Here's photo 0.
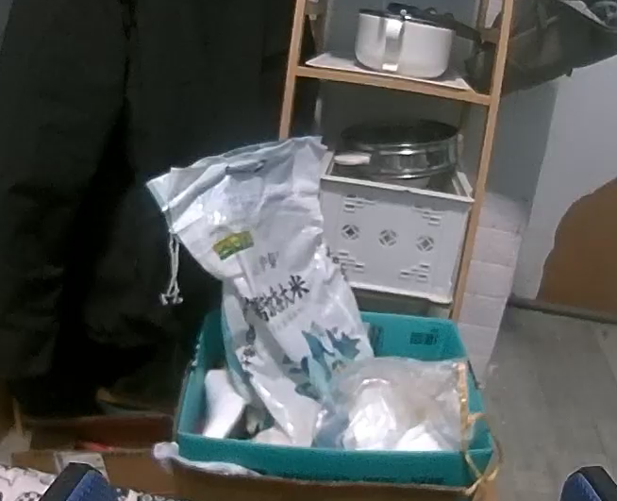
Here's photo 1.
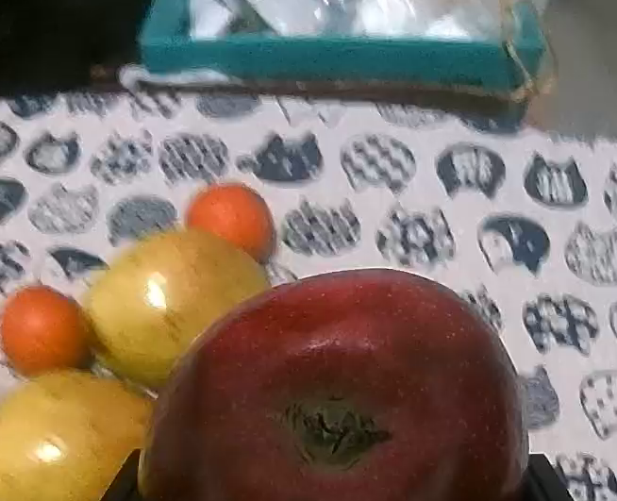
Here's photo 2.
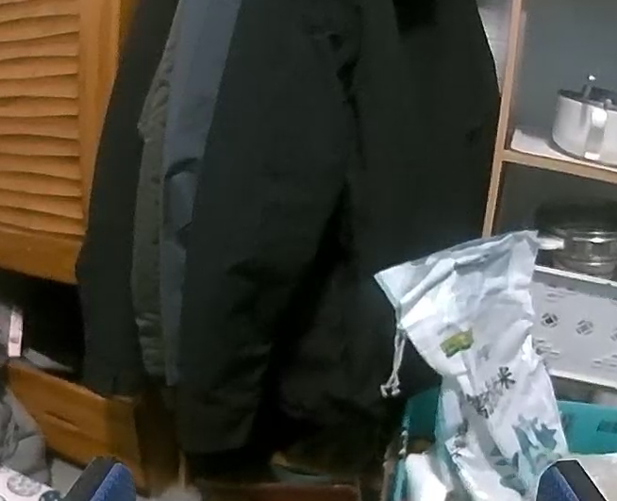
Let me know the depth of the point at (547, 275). 75.7 centimeters
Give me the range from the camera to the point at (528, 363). 70.4 centimeters
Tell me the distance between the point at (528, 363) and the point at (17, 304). 97.9 centimeters
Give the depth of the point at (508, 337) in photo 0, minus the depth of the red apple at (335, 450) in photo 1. 148.8 centimeters
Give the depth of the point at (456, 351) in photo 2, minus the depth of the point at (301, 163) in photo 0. -10.7 centimeters
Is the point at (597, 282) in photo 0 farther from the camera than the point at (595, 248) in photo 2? yes
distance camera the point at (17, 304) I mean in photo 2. 110.4 centimeters
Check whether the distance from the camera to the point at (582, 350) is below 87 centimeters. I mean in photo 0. no
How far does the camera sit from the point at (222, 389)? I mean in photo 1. 8.2 centimeters
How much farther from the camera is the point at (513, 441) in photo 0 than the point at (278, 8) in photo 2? 52.9 centimeters
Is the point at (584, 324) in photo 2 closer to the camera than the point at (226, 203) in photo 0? no
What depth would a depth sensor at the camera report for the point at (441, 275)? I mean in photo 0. 83.7 centimeters
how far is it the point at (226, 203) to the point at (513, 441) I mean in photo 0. 87.7 centimeters
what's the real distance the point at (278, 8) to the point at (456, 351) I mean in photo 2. 43.0 centimeters
